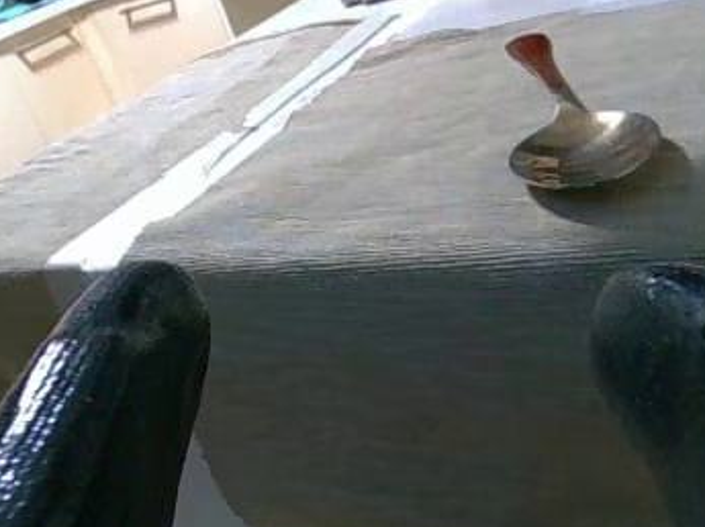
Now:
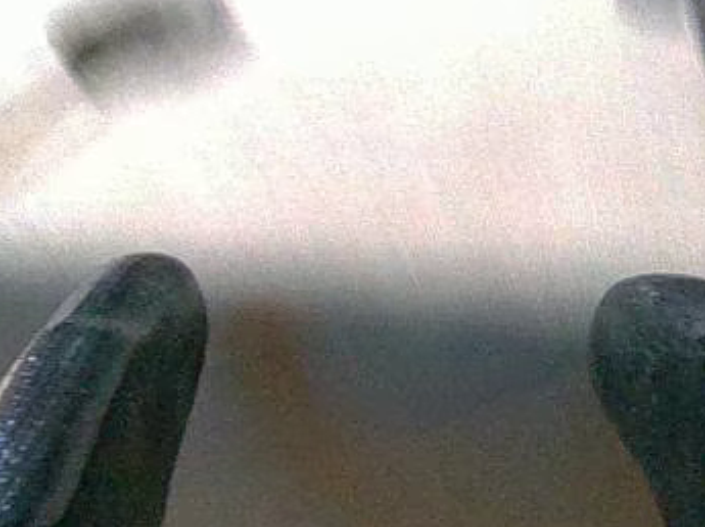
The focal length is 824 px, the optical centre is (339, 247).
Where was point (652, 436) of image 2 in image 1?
on the gripper
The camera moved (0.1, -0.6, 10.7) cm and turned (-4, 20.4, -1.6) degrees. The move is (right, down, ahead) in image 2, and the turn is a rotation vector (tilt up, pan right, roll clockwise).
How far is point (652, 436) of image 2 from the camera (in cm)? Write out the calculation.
Same point in image 1: it moves with the camera, so can't triangulate
Depth by eye ≈ 8.7 cm
